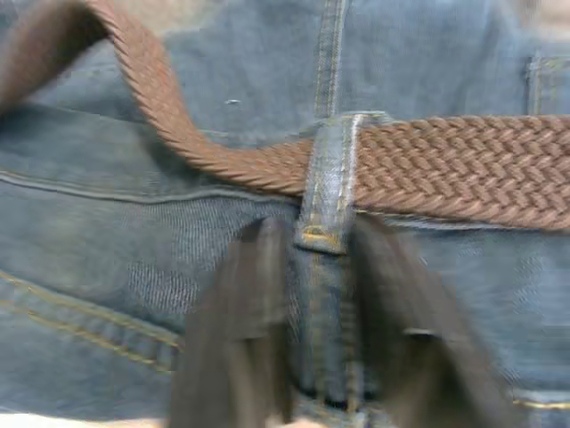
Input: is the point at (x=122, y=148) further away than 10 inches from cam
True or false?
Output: False
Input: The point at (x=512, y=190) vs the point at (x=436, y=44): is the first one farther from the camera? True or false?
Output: False
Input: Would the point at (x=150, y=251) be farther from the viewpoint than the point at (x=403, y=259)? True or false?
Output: True
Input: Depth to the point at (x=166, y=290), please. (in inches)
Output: About 3.8 inches
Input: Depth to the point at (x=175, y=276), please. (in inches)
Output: About 3.9 inches
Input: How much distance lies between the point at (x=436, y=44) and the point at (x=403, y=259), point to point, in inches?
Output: About 4.3 inches
